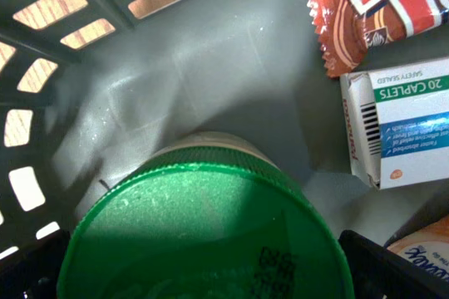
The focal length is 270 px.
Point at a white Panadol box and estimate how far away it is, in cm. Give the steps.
Position in the image: (405, 100)
Endpoints: (401, 66), (420, 182)
Size in the image = sqrt((420 - 401)**2 + (182 - 66)**2) = 118 px
Real size ~ 4.9 cm
Depth = focal length * real size / size in the image = 270 * 4.9 / 118 = 11.2 cm
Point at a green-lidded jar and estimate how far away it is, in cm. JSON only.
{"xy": [205, 229], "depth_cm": 5.9}
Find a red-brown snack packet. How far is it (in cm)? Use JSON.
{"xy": [359, 24], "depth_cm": 11.0}
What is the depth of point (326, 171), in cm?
13.7
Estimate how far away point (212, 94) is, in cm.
13.6
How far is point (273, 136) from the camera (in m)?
0.137
